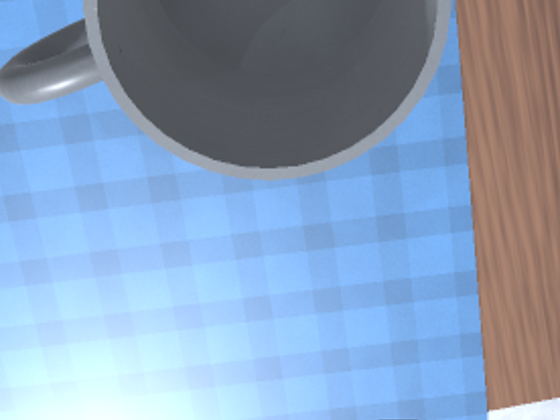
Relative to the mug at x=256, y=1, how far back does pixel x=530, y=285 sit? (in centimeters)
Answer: Close to 4.7 cm.
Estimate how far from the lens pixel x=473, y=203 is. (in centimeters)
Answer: Maybe 31.0 cm.
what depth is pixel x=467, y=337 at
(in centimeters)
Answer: Roughly 33.1 cm.
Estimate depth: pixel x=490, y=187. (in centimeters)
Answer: I'd estimate 30.8 cm.
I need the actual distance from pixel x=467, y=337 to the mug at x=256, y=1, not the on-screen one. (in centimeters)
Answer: Best guess: 14.5 cm.
